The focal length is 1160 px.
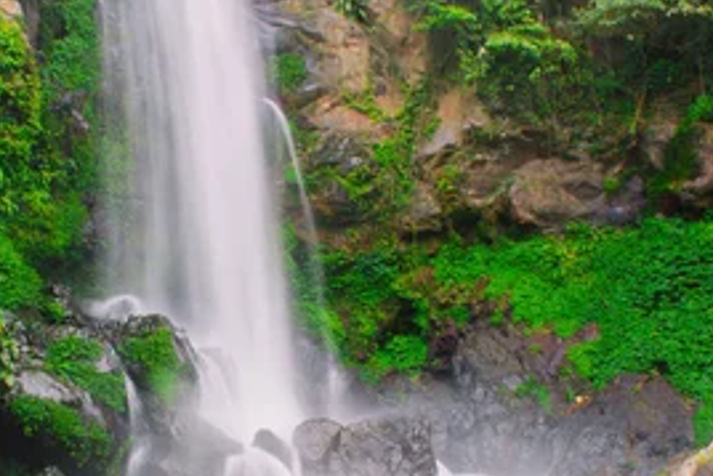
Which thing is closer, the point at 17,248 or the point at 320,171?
the point at 17,248

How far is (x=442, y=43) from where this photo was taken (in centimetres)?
2557

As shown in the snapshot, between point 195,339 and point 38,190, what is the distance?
167 inches

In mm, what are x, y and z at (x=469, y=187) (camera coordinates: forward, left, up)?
(24800, -2308, 1020)

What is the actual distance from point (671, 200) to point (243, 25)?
9797 mm

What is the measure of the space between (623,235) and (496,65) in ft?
14.0

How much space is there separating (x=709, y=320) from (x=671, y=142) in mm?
3697

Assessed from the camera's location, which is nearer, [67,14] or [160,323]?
[160,323]

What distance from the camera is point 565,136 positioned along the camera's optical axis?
969 inches

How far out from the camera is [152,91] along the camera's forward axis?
957 inches

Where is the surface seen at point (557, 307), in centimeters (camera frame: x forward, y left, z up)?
(2360, -394, -141)

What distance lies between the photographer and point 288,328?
951 inches

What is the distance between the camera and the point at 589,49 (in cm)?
2474

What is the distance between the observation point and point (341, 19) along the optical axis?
86.5 ft

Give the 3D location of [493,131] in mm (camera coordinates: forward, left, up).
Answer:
(24766, -2772, 2158)

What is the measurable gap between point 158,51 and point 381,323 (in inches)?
294

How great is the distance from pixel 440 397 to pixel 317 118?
21.9 ft

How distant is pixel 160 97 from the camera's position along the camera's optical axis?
80.0ft

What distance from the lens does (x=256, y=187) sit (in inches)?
979

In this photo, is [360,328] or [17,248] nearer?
[17,248]

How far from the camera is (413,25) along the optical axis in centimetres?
2560
